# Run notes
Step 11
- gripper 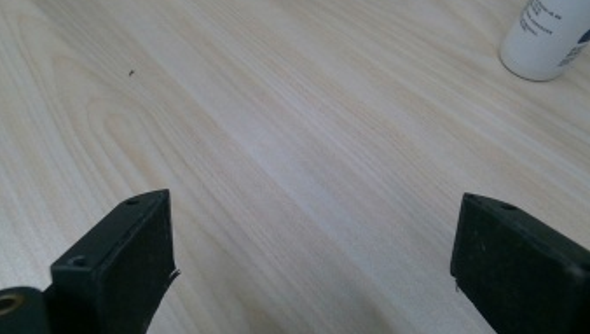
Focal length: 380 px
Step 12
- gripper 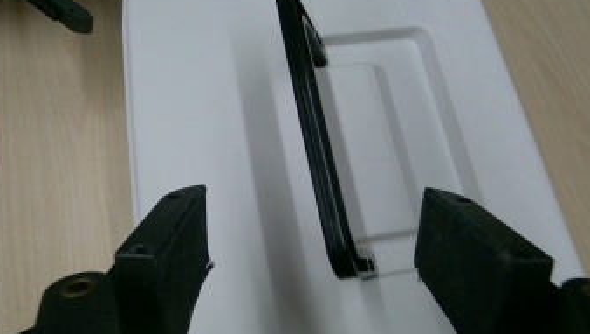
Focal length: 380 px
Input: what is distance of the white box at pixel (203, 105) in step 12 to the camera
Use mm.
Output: 165 millimeters
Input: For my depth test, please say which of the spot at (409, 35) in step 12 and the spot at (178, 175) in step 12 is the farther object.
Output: the spot at (409, 35) in step 12
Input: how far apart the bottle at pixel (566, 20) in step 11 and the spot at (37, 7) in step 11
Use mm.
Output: 261 millimeters
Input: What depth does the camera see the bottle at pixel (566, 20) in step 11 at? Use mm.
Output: 163 millimeters
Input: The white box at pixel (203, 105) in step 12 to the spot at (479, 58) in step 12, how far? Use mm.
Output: 129 millimeters
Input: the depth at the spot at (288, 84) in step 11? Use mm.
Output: 183 millimeters
